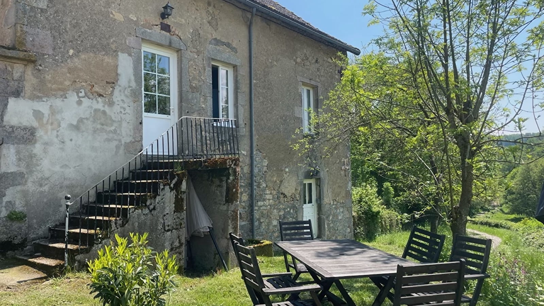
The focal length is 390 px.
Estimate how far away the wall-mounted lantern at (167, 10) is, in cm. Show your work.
Endpoints: (161, 18), (173, 7)
Real span ≈ 29.1 cm
Span in pixels = √((173 − 161)² + (18 − 7)²) = 16 px
Distance = focal length × real span ÷ span in pixels = 390 × 29.1 ÷ 16 = 709.3 cm
